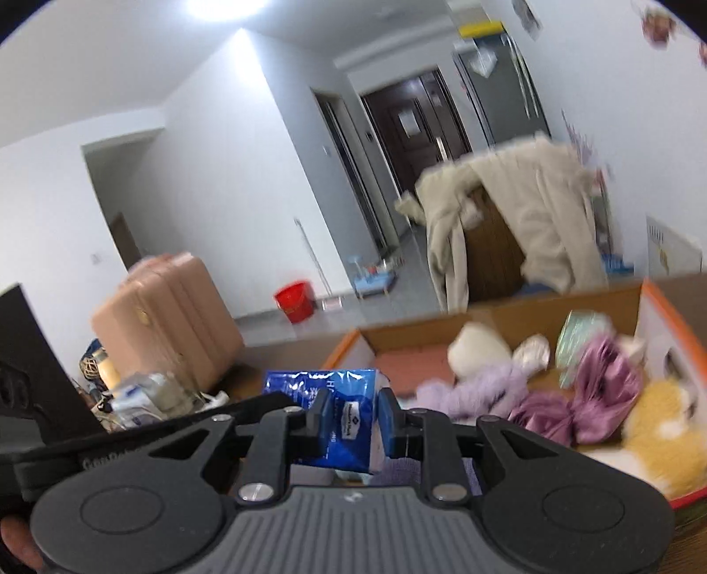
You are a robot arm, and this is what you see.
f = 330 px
- Find the distance between the spot at (606,189) and the camera.
A: 0.84 metres
B: 1.20 metres
- B
- Along the viewing direction, how far away is the spot at (338,144)?
A: 4.87 metres
B: 7.46 metres
C: 3.18 metres
D: 11.44 metres
- C
- What depth does the camera see the spot at (123,171) at?
A: 4.83 metres
B: 1.88 metres
C: 3.02 metres
D: 7.74 metres
- C
- Say the depth of the spot at (336,169).
A: 1.53 metres
B: 2.92 metres
- B
- Please tell me the depth of the spot at (272,233) as seen from the camera.
A: 4.36 metres
B: 6.80 metres
C: 2.80 metres
- C
- Give the depth of the spot at (328,326) relative to the camera.
A: 0.92 metres
B: 1.53 metres
C: 2.56 metres
- C
- At what distance from the camera does the spot at (308,44) appear?
A: 7.73 metres
B: 13.24 metres
C: 4.51 metres
D: 2.63 metres
- D
